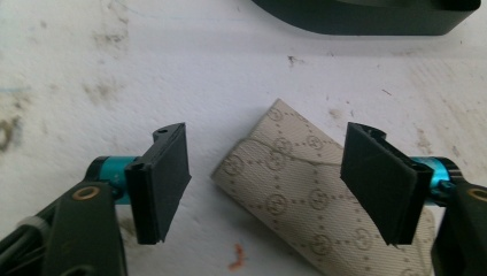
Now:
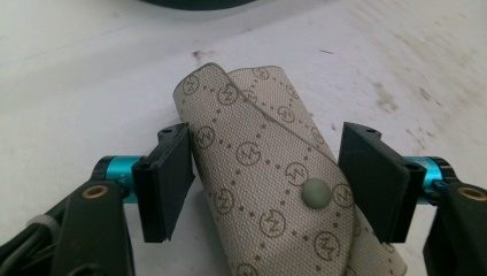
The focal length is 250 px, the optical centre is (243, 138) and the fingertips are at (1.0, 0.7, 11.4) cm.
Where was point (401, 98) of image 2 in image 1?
[436, 147]
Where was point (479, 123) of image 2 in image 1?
out of view
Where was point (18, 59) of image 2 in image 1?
[166, 16]
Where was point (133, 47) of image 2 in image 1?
[246, 37]
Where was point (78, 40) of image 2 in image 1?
[209, 18]
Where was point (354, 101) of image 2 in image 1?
[399, 136]
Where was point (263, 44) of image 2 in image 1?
[341, 69]
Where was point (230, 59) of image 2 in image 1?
[314, 71]
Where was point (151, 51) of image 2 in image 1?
[258, 44]
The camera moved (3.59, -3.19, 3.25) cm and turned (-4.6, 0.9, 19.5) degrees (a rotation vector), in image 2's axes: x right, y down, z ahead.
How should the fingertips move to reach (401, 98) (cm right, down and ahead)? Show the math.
Same point in image 1: (436, 147)
Lens distortion: small
Without the rotation = (436, 147) rotated by (4.6, -0.9, -19.5) degrees = (420, 63)
Disparity in y = 63 - 98 = -35 px
Pixels from centre = 63 - 138 = -75 px
Depth = (focal length × move down - pixels from centre × move ahead) / disparity = (250 × (-3.19) - (-75) × 3.25) / (-35) = (-797.5 - (-243.75)) / (-35) = -553.75 / (-35) = 15.8 cm
Right of the camera = (x - centre x) × depth / focal length = (401 - 243) × 15.8 / 250 = 10.0 cm
Down from the camera = (y - centre y) × depth / focal length = (98 - 138) × 15.8 / 250 = -2.5 cm
Offset = (right, down, depth) - fingertips = (10.0, -2.5, 15.8) - (1.0, 0.7, 11.4) = (9.0, -3.2, 4.4) cm
Between the fingers? no
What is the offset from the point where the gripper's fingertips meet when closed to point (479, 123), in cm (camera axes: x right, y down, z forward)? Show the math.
Same point in image 1: out of view, so can't triangulate
Estimated depth ≈ 15.6 cm
Right of the camera ≈ 14.9 cm
Down from the camera ≈ -0.9 cm
Offset = (right, down, depth) - fingertips = (14.9, -0.9, 15.6) - (1.0, 0.7, 11.4) = (13.9, -1.6, 4.2) cm
Between the fingers? no
